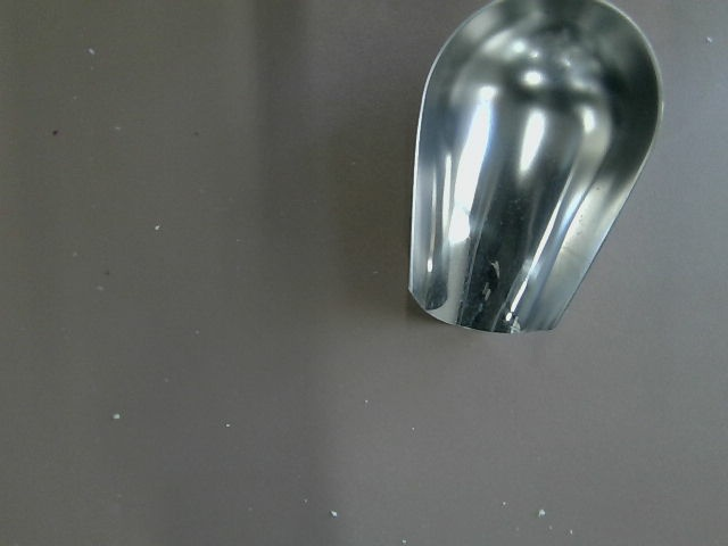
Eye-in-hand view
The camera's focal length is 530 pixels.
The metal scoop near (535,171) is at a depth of 24 cm.
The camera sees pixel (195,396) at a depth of 26 cm.
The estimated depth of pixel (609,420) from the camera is 26 cm.
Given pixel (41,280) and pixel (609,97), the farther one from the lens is pixel (41,280).
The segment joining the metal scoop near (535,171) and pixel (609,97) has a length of 4 cm.
